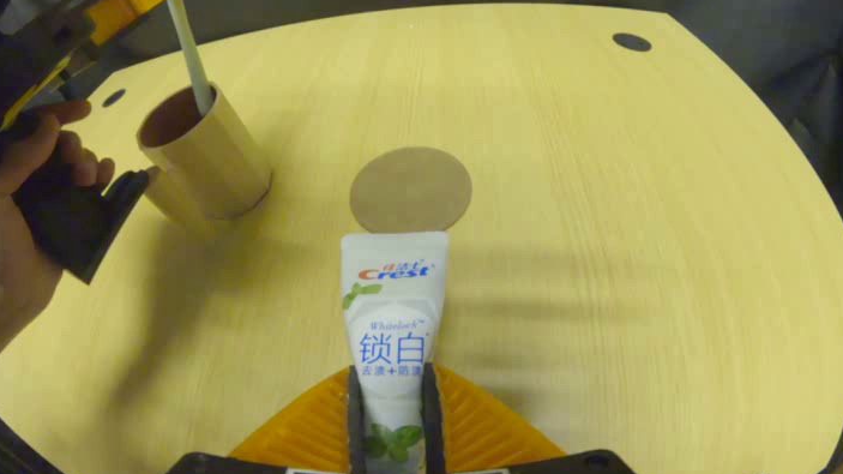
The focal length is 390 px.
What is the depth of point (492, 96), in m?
0.364
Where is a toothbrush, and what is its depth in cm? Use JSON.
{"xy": [197, 73], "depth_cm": 23.8}
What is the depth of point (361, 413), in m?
0.108
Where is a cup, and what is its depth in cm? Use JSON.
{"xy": [202, 148], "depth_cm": 25.4}
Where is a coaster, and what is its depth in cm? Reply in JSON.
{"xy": [410, 193], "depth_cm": 30.2}
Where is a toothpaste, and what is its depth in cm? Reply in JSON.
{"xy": [393, 262], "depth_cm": 16.6}
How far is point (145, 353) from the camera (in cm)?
24.2
